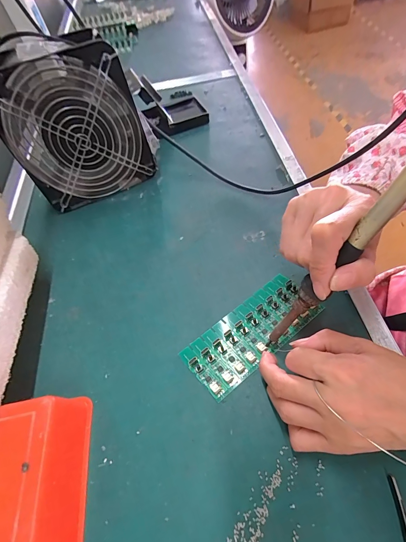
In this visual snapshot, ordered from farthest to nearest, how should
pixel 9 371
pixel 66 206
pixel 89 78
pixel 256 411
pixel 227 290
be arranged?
pixel 66 206 > pixel 89 78 > pixel 227 290 > pixel 9 371 > pixel 256 411

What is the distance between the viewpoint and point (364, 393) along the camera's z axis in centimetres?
15.7

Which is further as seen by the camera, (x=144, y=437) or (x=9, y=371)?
(x=9, y=371)

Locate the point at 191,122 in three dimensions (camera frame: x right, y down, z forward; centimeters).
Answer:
(-1.1, -23.6, 53.5)

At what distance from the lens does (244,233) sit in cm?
36.0

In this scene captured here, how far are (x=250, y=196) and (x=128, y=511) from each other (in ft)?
1.188

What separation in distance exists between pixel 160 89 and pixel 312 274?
59.9cm

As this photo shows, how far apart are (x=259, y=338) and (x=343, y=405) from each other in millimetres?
111

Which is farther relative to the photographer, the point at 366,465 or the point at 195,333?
the point at 195,333

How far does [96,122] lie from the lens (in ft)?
1.290

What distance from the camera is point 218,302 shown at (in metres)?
0.302

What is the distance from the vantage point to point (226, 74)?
66.1 cm

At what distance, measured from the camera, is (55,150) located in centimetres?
39.4

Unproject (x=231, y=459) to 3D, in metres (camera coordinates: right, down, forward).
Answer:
(0.022, 0.148, 0.199)

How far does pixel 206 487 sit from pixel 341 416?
0.383 ft

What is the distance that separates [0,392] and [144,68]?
68.6 cm

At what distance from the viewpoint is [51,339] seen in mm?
308

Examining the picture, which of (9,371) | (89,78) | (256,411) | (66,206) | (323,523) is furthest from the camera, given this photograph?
(66,206)

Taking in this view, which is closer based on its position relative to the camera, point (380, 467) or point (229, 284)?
point (380, 467)

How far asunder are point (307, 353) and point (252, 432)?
0.083 meters

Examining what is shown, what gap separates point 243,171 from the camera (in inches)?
17.36

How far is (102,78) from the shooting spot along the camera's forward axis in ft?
1.225

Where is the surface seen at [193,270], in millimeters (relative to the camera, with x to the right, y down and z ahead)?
(-8, 4, 335)
